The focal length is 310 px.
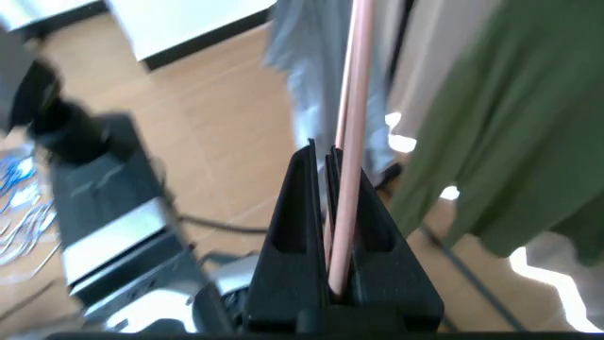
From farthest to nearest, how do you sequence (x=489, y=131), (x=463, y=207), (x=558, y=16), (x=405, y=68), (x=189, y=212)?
1. (x=189, y=212)
2. (x=405, y=68)
3. (x=463, y=207)
4. (x=489, y=131)
5. (x=558, y=16)

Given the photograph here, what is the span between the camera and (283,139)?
136.2 cm

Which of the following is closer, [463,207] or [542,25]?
[542,25]

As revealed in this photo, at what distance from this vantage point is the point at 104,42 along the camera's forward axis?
193.3 centimetres

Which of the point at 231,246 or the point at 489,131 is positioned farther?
the point at 231,246

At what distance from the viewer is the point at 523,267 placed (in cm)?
94.7

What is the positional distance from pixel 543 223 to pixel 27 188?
1.84 meters

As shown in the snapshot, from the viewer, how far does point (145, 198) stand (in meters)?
0.43

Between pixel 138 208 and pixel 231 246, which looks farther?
pixel 231 246

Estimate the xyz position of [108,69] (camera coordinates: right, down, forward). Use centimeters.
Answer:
(-113.8, -59.6, 179.1)

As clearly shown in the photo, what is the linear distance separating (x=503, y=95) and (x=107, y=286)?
53.3 centimetres

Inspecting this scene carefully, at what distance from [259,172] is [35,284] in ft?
3.07

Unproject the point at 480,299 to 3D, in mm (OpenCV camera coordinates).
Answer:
(561, 403, 946)

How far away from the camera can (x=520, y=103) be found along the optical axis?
13.32 inches

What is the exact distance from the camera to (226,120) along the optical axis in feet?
4.80

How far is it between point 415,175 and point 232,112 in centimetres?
115.2

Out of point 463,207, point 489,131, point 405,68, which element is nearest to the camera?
point 489,131

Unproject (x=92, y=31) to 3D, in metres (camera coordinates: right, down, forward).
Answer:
(-1.386, -0.925, 2.018)

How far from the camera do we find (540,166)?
0.41 m

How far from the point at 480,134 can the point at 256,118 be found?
1.16 metres

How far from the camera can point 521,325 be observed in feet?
2.97

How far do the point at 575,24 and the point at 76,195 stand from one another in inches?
24.45

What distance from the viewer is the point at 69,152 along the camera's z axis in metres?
0.44
